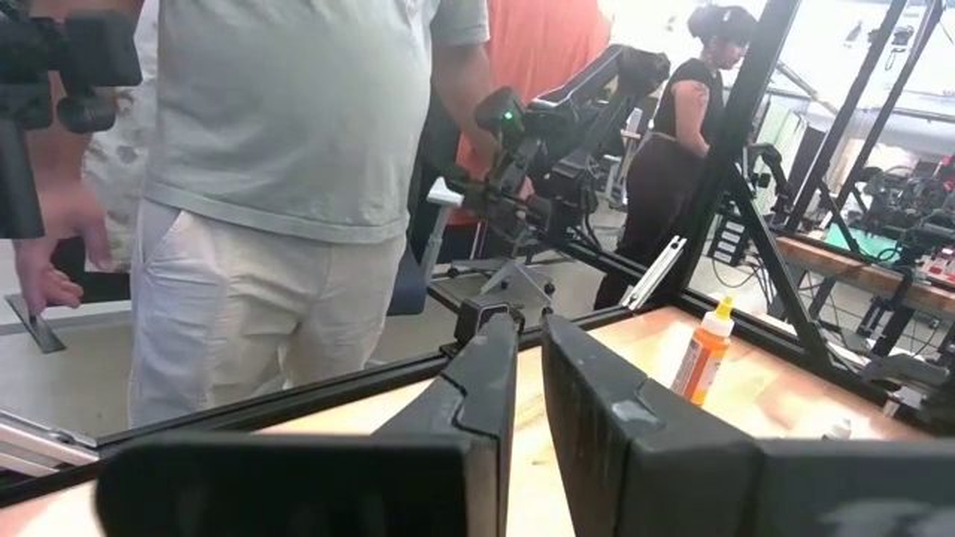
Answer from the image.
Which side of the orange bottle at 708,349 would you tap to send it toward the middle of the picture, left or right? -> Right
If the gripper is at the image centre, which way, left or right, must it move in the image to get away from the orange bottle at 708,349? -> Left
